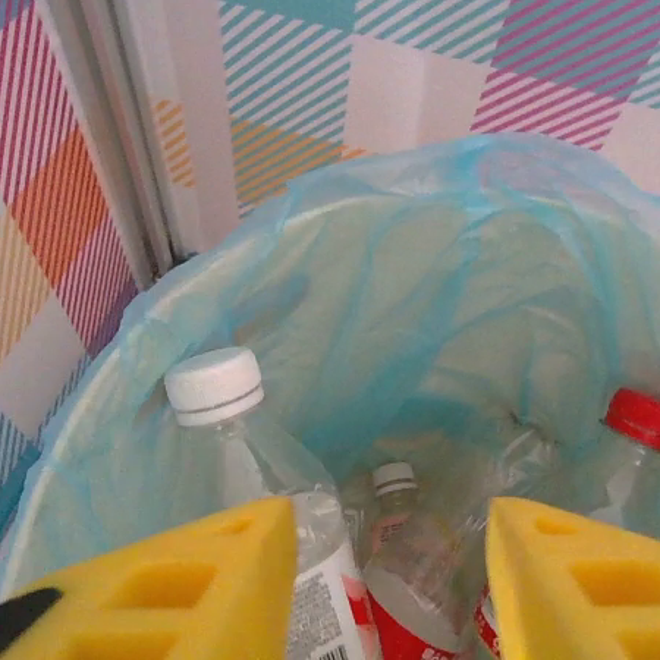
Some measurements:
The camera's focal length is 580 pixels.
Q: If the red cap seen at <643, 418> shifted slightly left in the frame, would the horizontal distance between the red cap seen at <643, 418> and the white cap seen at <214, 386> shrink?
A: yes
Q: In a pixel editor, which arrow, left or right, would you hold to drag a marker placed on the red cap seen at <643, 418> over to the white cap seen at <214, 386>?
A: left
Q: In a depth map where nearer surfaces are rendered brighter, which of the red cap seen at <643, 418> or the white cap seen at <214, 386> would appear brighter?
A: the white cap
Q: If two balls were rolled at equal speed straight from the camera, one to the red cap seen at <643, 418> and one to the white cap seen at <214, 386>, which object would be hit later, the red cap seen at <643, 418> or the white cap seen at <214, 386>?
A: the red cap
